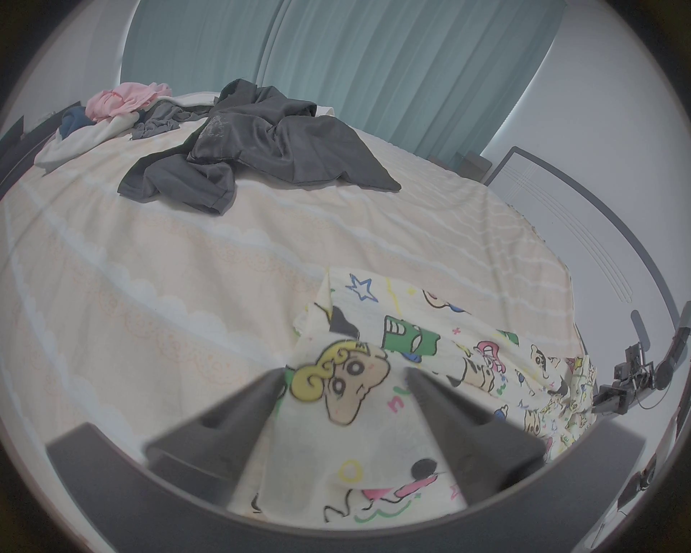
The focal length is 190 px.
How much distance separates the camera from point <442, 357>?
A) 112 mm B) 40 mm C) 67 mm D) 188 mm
A) 112 mm
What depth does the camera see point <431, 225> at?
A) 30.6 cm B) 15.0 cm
A) 30.6 cm
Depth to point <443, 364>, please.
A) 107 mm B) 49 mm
A) 107 mm
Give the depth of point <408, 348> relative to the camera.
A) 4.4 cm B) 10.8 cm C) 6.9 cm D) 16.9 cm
B) 10.8 cm
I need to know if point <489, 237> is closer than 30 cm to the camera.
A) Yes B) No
B) No
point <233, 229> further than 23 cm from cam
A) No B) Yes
A) No
